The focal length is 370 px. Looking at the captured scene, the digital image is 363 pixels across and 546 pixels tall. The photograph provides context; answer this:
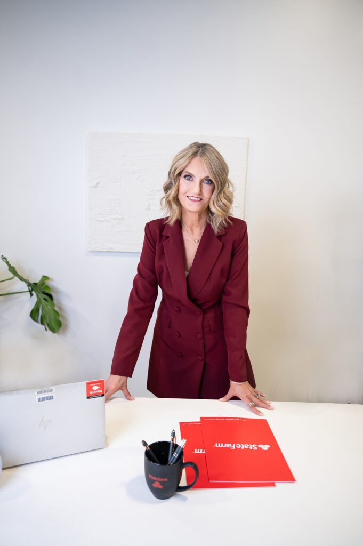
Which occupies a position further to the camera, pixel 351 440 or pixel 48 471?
pixel 351 440

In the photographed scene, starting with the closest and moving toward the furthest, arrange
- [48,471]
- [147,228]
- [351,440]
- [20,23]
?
1. [48,471]
2. [351,440]
3. [147,228]
4. [20,23]

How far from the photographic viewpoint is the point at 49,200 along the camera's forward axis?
8.65 feet

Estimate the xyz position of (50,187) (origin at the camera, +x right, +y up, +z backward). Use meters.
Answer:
(-0.92, 0.60, -2.62)

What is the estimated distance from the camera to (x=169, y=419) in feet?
4.23

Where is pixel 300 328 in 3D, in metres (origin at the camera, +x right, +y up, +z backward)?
(0.89, -0.42, -2.81)

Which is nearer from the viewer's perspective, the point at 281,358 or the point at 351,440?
the point at 351,440

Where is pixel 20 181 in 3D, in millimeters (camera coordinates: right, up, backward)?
(-1122, 637, -2605)

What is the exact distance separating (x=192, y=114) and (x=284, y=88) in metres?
0.64

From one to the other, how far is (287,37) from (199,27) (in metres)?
0.58

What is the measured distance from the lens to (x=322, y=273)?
2732mm

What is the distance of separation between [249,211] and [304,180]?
17.0 inches

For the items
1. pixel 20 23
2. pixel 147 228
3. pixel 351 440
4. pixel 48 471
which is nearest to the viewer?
pixel 48 471

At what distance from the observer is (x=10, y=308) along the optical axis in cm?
276

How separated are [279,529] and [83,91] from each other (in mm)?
2604

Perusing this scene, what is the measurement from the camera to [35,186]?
2.62 metres

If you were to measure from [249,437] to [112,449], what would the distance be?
43cm

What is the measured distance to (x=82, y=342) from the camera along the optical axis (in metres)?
2.83

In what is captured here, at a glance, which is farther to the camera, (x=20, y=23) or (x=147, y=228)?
(x=20, y=23)

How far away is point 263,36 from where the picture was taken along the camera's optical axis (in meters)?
2.45

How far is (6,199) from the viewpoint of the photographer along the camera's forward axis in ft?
8.60

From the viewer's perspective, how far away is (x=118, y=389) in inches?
59.1

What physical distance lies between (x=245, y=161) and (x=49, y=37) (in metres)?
1.53
